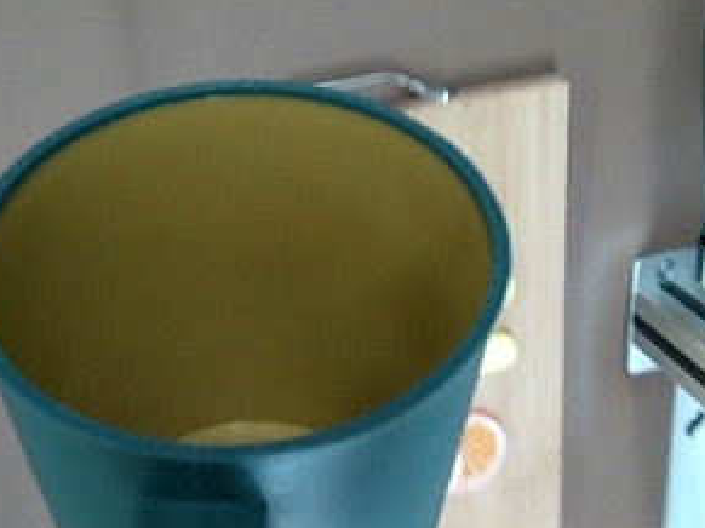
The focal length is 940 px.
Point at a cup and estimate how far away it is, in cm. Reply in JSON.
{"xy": [236, 287], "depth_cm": 19.7}
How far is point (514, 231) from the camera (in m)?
0.53
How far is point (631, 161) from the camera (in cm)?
53.7
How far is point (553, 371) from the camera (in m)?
0.58
